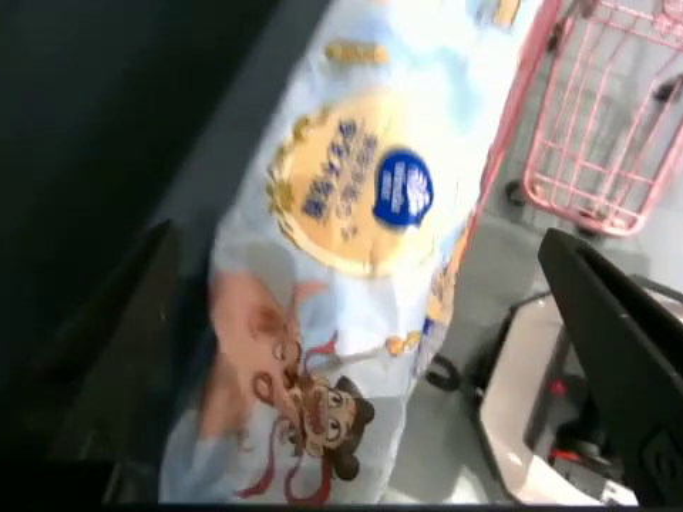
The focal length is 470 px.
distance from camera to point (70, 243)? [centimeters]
It's about 24.3 cm away.
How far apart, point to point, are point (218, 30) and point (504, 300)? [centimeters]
It's about 101.4 cm.
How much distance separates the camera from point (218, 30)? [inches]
It's about 10.9 in away.
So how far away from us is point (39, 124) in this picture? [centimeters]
About 25.7 cm from the camera.
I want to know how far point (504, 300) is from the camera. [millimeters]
Roughly 1143 mm.
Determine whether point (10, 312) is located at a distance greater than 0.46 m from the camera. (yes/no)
no
